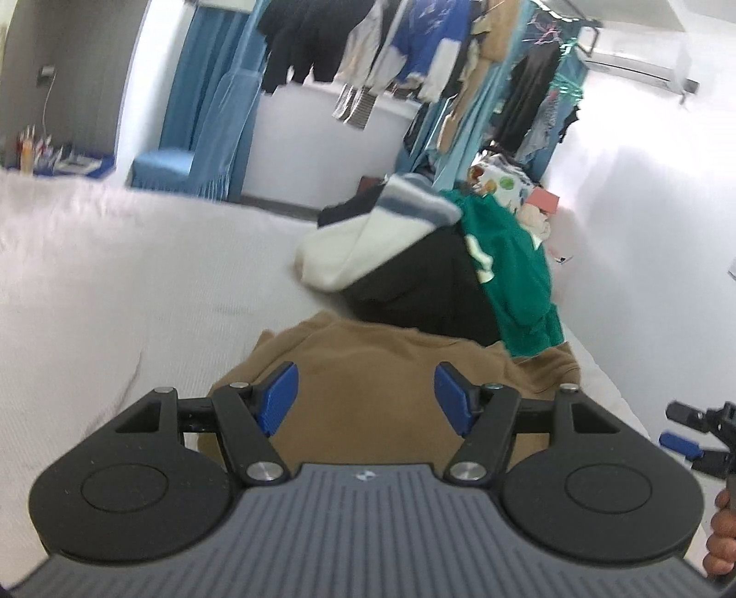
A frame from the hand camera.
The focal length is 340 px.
Query: What's the z-distance of pixel (612, 246) from the camera? Round it. Reply in plain English.
Result: The camera sees pixel (612, 246) at a depth of 1.7 metres.
Query: Tell me the distance from the viewpoint to pixel (508, 182). Round it. Reply in plain English.
Result: The estimated depth of pixel (508, 182) from the camera is 1.7 metres.
Query: How far from the camera would you say pixel (655, 284) is? Round it. Reply in plain English.
Result: The camera's distance to pixel (655, 284) comes out to 1.4 metres.
Query: Say how far pixel (115, 480) is from pixel (592, 348). Round it. Reply in plain English.
Result: Pixel (115, 480) and pixel (592, 348) sit about 2.3 metres from each other.
